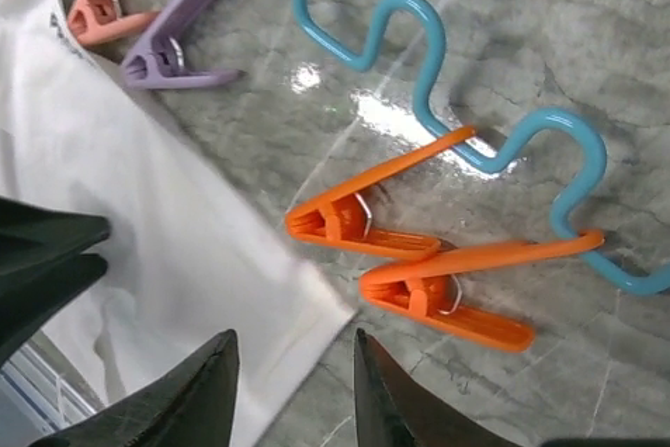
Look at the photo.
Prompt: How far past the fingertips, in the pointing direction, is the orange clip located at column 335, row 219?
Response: 2.0 in

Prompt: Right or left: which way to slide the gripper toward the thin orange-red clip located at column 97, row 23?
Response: left

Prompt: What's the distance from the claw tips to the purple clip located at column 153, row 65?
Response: 5.1 in

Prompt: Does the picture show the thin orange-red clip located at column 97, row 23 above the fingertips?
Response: yes

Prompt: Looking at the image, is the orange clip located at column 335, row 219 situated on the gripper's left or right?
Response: right

